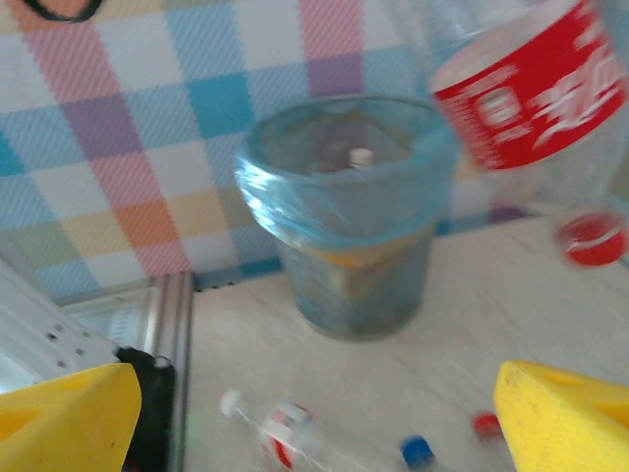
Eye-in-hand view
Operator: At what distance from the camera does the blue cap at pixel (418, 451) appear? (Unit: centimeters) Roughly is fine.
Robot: 40cm
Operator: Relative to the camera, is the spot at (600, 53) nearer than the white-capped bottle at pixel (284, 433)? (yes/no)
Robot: yes
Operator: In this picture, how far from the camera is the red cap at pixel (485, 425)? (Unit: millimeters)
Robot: 411mm
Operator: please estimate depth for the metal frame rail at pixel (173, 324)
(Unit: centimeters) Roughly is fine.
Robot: 63cm
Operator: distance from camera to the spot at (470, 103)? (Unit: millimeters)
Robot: 155mm
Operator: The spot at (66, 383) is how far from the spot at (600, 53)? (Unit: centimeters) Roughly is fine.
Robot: 19cm
